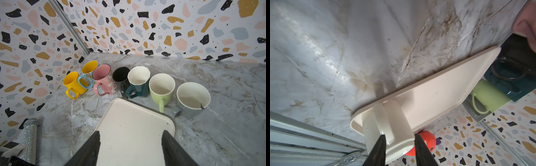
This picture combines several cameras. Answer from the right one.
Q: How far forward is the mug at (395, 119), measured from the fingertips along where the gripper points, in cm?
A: Roughly 5.7 centimeters ahead of the tips.
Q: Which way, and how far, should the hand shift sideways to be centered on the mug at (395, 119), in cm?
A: Just about 0.8 centimeters left.
